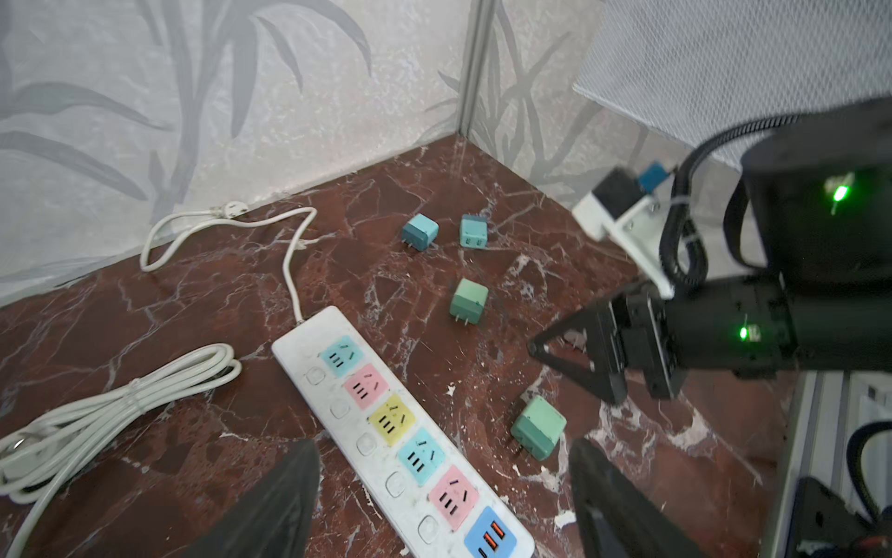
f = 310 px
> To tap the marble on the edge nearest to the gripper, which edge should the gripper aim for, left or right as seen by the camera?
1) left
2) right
1
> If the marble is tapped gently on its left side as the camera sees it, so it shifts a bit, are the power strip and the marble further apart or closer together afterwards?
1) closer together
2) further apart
2
